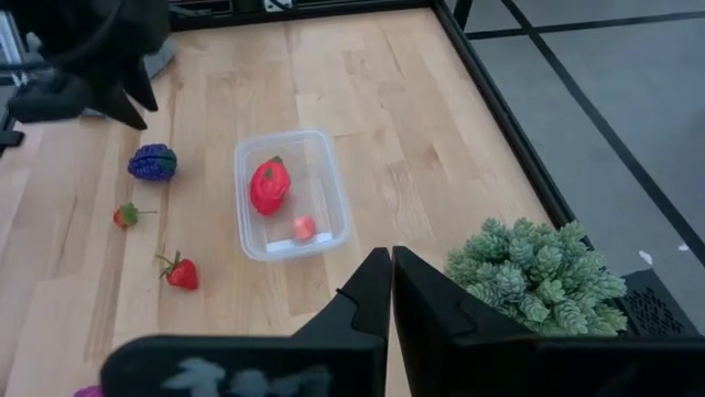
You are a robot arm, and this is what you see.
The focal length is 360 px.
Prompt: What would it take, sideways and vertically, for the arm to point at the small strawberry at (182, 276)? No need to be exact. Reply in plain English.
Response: Adjust 0.20 m left and 0.16 m down.

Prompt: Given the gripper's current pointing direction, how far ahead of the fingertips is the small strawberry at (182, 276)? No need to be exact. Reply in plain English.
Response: Estimated 0.24 m.

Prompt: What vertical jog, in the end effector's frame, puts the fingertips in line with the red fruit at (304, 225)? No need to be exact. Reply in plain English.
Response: Move 0.13 m down.

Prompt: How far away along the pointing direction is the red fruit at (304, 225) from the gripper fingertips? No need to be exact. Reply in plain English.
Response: 0.30 m or so.

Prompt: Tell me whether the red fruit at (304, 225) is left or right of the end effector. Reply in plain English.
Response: Left, I think.

